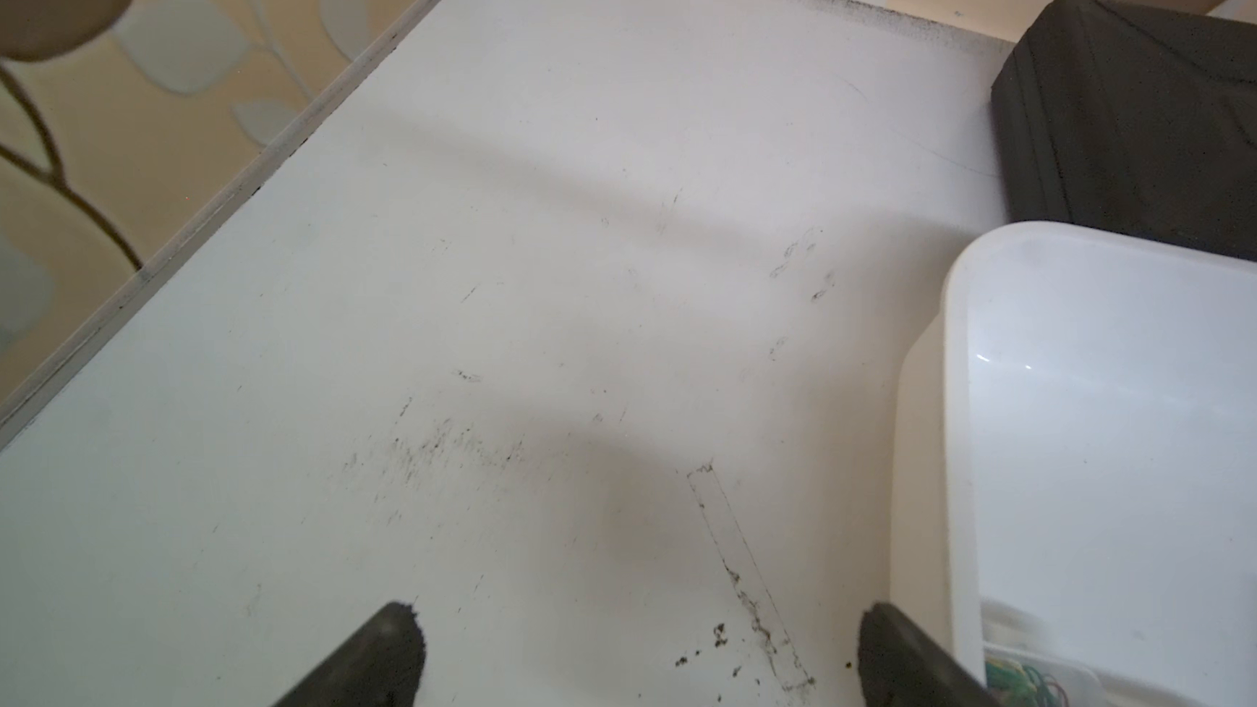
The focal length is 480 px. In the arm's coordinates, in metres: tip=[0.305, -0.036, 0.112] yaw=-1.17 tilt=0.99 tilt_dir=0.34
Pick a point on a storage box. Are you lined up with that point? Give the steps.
Storage box: at (1075, 412)
Going straight down, the gripper lands at: (620, 640)
Offset right in the image ≈ 0.212 m
Offset up in the image ≈ 0.086 m
Image right, in the arm's axes = (cos(yaw), sin(yaw)) = (cos(-1.17), sin(-1.17)) = (0.390, -0.921)
Image up, in the arm's axes = (-sin(yaw), cos(yaw)) = (0.921, 0.390)
Move = offset right * image right + offset up * image up = 0.212 * (0.390, -0.921) + 0.086 * (0.921, 0.390) = (0.162, -0.162) m
New position = tip + move = (0.305, -0.036) + (0.162, -0.162) = (0.467, -0.198) m
Distance to move = sqrt(0.162^2 + (-0.162)^2) = 0.229 m
Lined up (within 0.02 m)? 0.229 >= 0.02, so no
